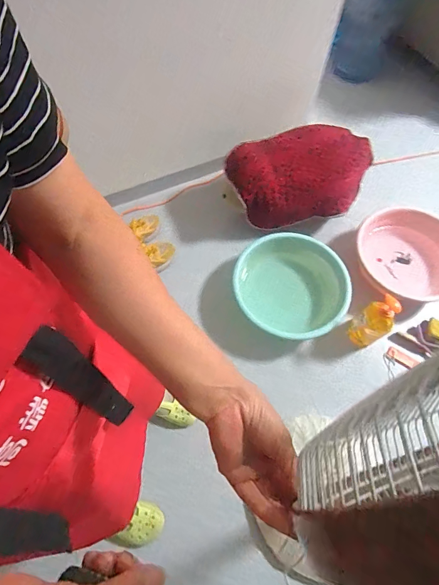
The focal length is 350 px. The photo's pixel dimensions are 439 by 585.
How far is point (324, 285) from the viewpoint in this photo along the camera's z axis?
51.63 inches

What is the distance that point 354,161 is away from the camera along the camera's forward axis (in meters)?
1.24

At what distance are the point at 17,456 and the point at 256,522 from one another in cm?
98.0

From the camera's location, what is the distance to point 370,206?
5.450 ft

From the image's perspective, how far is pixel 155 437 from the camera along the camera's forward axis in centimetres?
115.7

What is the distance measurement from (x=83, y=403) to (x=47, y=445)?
45 millimetres

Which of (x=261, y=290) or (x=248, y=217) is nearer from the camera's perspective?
(x=261, y=290)

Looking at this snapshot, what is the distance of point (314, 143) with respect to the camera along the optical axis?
1.27 metres

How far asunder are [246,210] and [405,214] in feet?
1.88

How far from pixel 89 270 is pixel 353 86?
212.6cm

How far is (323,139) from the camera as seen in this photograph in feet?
4.15

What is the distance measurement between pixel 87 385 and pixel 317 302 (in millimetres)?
1062

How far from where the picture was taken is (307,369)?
3.962 feet

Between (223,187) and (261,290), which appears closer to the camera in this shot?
(261,290)

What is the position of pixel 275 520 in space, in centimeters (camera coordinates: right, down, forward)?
(4.4, 18.3, 30.1)

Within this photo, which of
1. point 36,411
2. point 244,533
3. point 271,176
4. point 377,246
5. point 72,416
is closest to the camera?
point 36,411

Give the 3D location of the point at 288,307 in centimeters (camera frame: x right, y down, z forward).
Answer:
(23.2, 4.5, 120.3)

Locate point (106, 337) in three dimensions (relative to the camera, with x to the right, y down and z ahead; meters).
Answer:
(-0.134, 0.051, 0.412)

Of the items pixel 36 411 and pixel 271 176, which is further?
pixel 271 176

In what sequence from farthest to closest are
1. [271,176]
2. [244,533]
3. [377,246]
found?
[377,246]
[271,176]
[244,533]

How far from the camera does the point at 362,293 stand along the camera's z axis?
1411 mm

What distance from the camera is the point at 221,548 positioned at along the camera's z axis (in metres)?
1.06

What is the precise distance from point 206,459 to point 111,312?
97.3cm
